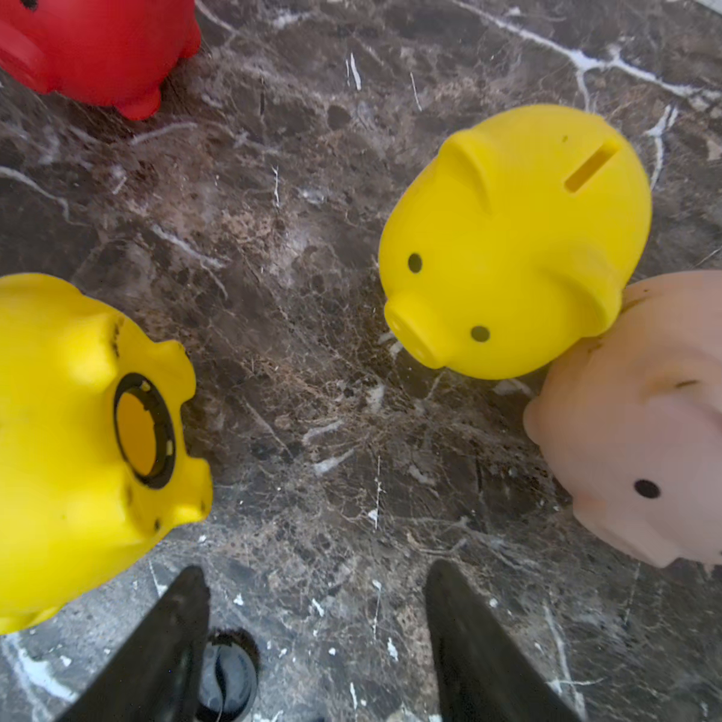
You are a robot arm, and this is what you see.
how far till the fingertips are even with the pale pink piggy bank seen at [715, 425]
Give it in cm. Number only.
4.8
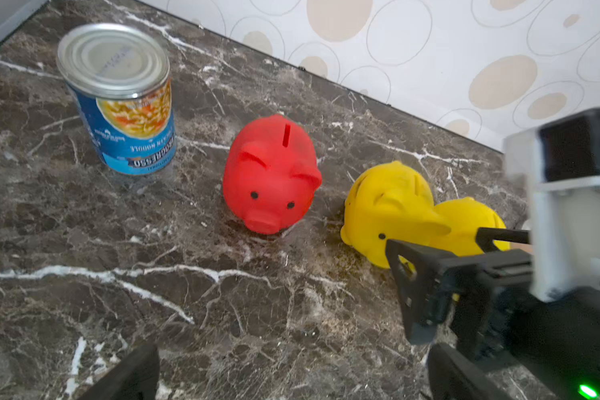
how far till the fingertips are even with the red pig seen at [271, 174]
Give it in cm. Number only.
17.3
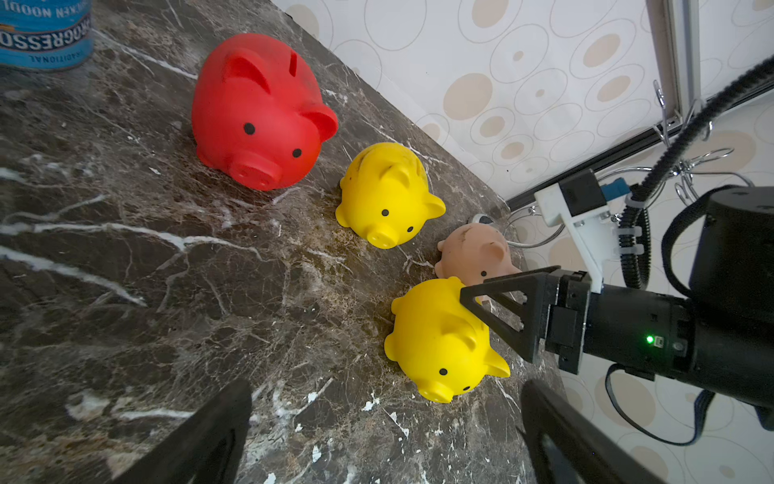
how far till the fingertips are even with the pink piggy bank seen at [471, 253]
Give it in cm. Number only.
27.5
